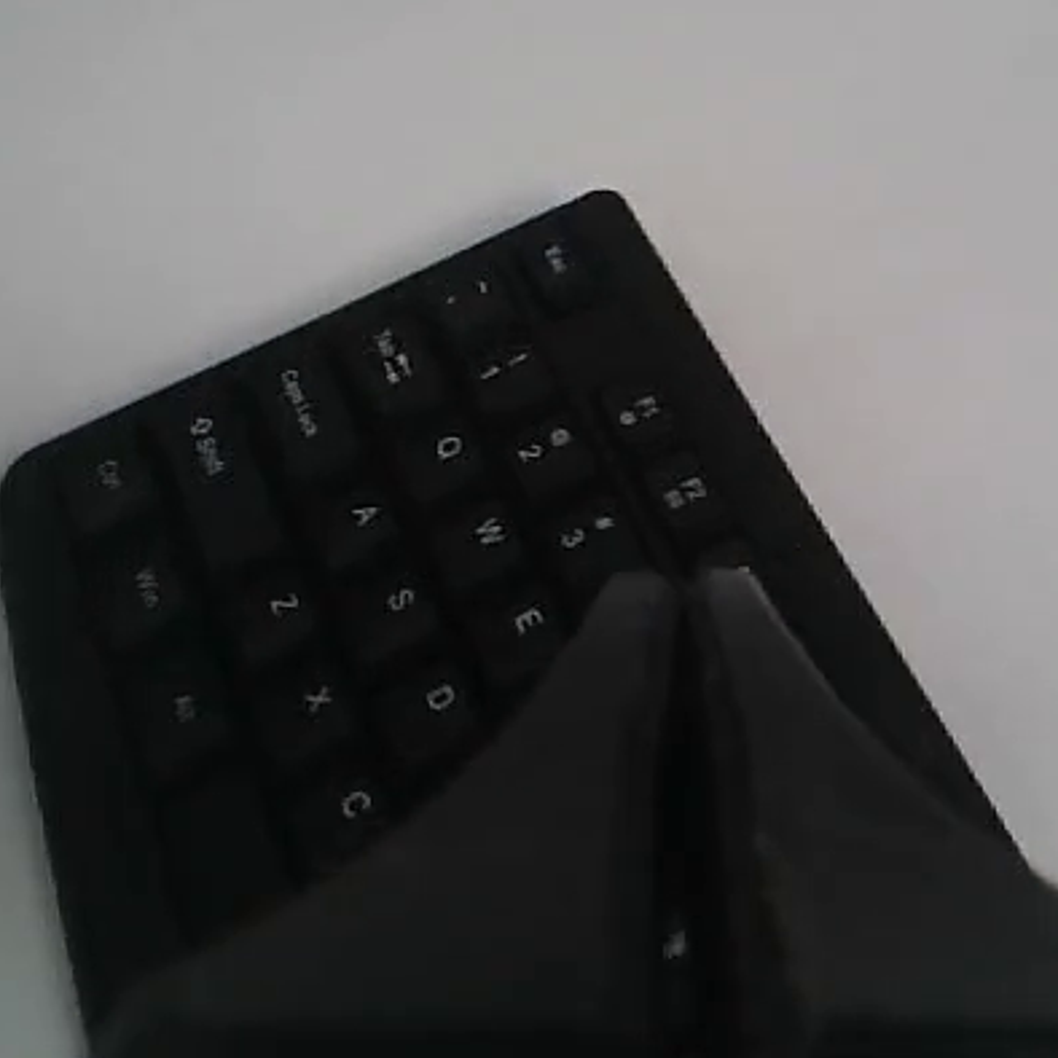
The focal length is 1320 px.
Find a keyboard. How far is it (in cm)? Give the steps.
Position in the image: (296, 575)
Edge pixels: (16, 678), (813, 511)
Apparent span = √((813 − 16)² + (678 − 511)²) = 814 px
True span ≈ 15.1 cm
Depth = focal length × true span ÷ apparent span = 1320 × 15.1 ÷ 814 = 24.5 cm
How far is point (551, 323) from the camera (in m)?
0.270
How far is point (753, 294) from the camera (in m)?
0.293
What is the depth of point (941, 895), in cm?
6.6
